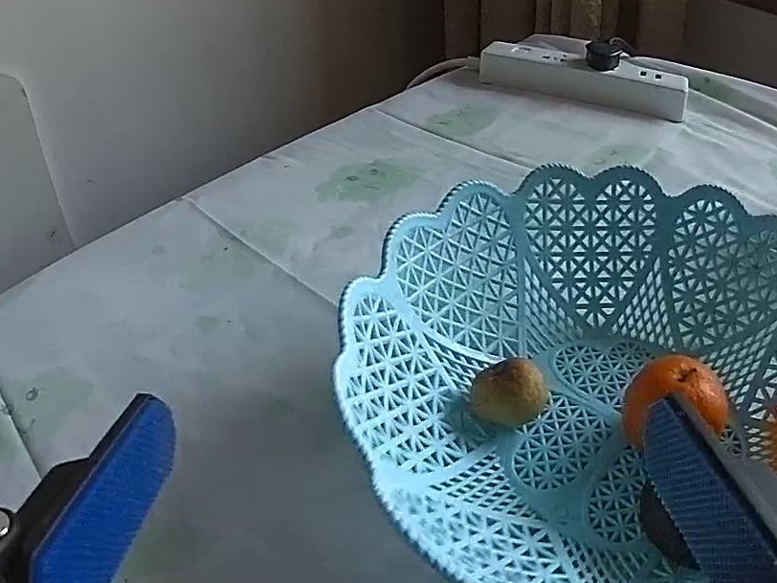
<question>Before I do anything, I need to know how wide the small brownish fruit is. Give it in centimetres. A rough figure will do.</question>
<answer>3 cm</answer>
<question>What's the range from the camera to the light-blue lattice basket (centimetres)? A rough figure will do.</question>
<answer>26 cm</answer>
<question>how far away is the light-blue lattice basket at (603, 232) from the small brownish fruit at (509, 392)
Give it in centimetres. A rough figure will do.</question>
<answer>10 cm</answer>
